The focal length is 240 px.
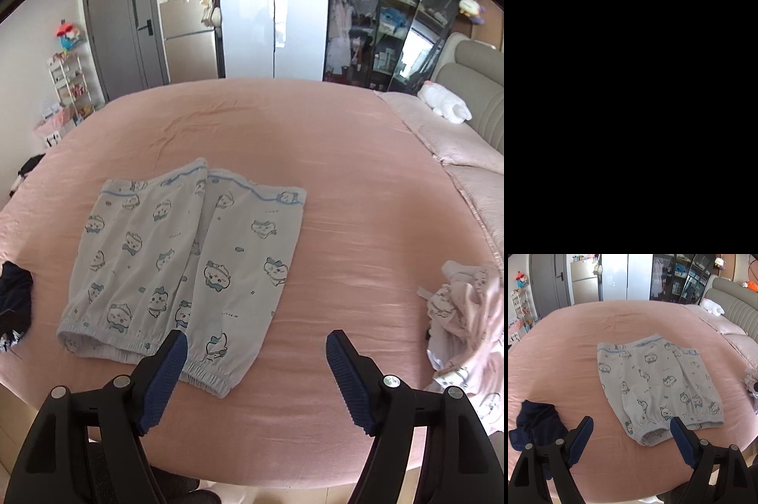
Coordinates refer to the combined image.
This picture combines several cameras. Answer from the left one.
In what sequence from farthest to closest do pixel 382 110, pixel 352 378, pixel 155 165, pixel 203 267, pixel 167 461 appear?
1. pixel 382 110
2. pixel 155 165
3. pixel 203 267
4. pixel 167 461
5. pixel 352 378

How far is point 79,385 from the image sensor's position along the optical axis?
0.236 meters

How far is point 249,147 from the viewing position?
525 millimetres

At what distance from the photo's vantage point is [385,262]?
12.69 inches

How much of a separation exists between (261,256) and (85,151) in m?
0.776

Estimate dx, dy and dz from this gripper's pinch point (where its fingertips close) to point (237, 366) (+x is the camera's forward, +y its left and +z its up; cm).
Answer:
(11.6, 2.2, -7.9)

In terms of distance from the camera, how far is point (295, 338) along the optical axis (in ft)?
0.883

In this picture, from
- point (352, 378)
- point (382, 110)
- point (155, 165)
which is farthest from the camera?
point (382, 110)

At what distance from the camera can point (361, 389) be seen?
2.67 inches

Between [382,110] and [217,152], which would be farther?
[382,110]

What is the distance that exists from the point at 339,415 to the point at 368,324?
0.392ft

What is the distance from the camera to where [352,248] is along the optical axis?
0.342 meters

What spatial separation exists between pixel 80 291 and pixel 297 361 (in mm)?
330

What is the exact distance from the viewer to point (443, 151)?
18.97 inches

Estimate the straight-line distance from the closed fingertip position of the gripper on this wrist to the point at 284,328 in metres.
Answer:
0.162

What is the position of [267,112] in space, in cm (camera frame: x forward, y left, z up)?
(65.5, -4.4, 43.5)

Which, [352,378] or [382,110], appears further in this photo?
[382,110]

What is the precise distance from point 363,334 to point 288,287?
116 mm

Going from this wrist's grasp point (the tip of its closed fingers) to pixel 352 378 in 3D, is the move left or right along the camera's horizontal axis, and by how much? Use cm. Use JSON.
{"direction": "right", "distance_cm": 3.3}

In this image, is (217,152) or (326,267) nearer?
(326,267)

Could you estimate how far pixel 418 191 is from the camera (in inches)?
16.47

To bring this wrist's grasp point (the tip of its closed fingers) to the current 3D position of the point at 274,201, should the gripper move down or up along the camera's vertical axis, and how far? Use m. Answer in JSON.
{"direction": "up", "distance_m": 0.131}

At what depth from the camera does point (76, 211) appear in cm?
45.5

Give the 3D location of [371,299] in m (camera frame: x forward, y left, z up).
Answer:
(0.288, -0.158, -0.062)

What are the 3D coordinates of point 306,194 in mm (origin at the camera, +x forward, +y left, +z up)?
(413, -97, 104)

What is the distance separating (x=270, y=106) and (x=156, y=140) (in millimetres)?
376

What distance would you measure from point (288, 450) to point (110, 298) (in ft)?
0.975
